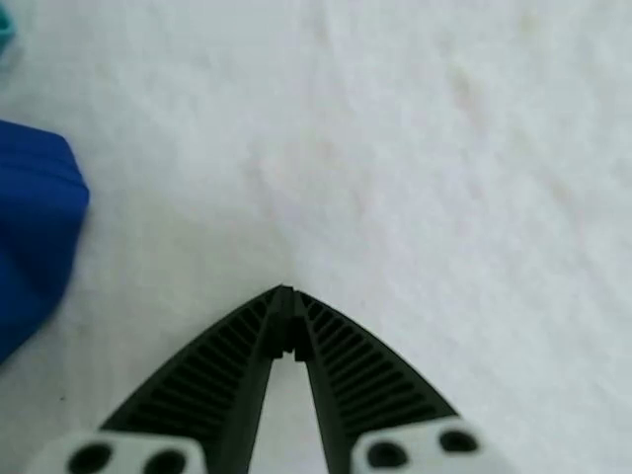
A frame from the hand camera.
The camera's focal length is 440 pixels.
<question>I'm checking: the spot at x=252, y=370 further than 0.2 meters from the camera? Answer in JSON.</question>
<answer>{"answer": false}</answer>
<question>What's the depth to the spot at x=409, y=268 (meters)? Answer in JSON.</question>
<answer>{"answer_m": 0.122}</answer>
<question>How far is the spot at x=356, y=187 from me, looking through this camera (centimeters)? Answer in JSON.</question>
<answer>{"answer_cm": 11.9}</answer>
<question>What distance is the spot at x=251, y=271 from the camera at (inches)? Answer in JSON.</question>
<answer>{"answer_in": 4.9}</answer>
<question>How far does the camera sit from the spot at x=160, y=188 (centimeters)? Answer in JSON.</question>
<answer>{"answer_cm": 12.1}</answer>
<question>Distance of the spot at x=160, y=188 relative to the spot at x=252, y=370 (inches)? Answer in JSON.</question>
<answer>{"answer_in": 2.2}</answer>
